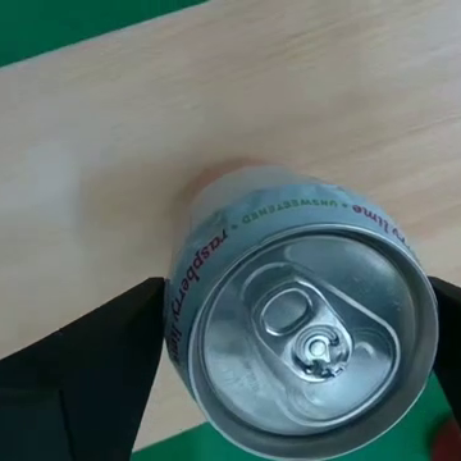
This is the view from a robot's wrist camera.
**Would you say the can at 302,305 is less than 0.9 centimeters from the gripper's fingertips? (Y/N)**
N

